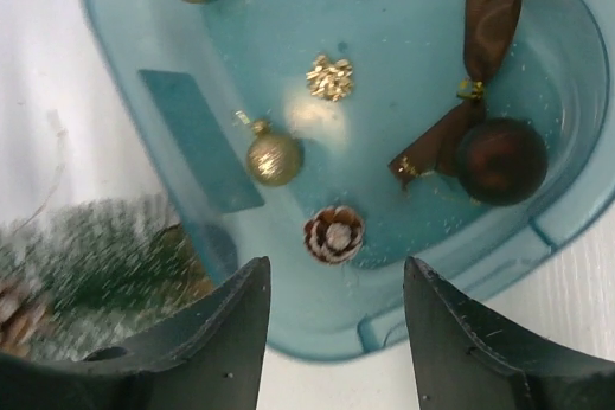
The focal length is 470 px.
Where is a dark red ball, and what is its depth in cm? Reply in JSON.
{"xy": [501, 157], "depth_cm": 22.8}
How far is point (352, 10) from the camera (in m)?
0.314
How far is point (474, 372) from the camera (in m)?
0.071
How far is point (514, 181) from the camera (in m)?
0.228
